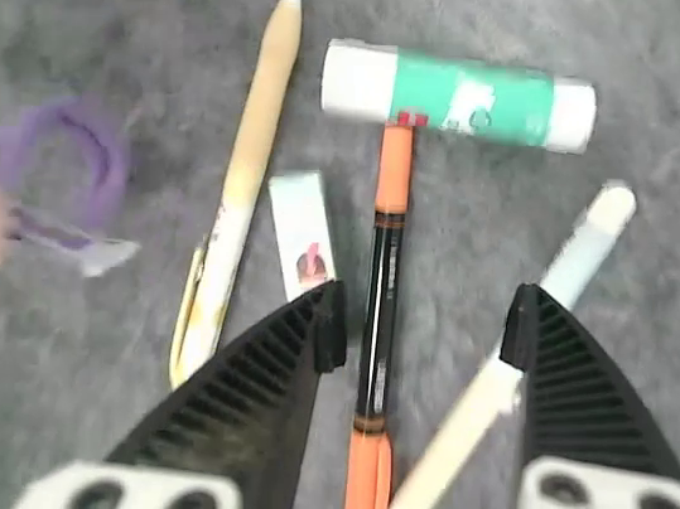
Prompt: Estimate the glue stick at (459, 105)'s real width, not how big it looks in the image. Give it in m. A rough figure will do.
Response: Looks like 0.02 m.

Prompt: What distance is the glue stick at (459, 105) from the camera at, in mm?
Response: It's roughly 172 mm from the lens.

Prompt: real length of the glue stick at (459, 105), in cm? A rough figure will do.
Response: About 8 cm.

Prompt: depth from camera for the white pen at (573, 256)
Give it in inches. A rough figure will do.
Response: The camera is 7 in from the white pen at (573, 256).

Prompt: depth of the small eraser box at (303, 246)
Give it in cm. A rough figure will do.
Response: Maybe 18 cm.

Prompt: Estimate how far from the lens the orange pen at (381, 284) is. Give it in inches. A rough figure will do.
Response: It's 7 in away.

